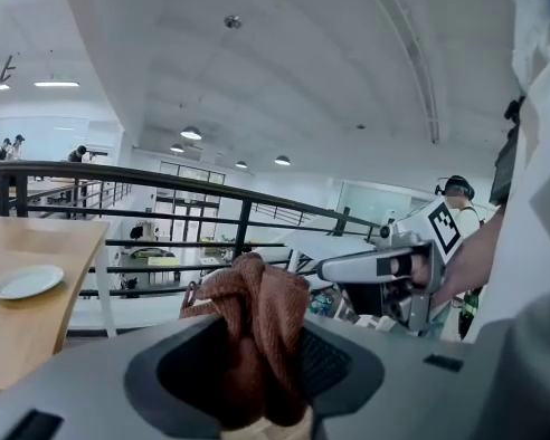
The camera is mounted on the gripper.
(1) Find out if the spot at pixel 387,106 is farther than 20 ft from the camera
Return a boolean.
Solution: false
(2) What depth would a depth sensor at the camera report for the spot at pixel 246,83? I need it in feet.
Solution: 9.9
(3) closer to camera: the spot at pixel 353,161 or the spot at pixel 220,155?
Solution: spot at pixel 353,161
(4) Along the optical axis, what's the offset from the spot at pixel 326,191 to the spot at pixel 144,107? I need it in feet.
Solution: -7.4
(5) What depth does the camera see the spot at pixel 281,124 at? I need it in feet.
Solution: 15.6
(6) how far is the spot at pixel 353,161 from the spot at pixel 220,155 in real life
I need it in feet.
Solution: 15.7
